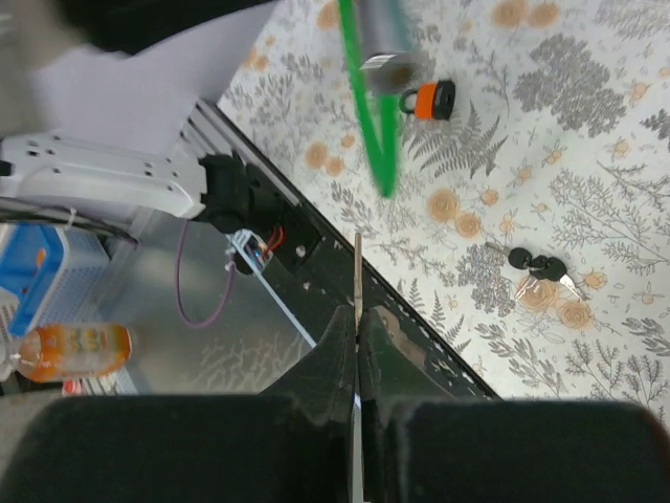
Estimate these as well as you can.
Relative to the camera, the surface at (x=538, y=64) sits at a depth of 488mm.
The surface at (x=479, y=392) has a depth from the camera of 474mm.
Relative to the camera, the surface at (x=215, y=158) sits at a depth of 575mm.
From the surface at (x=215, y=158) to the surface at (x=593, y=438) it is 583mm.
From the lens, the surface at (x=253, y=153) is about 733mm away.
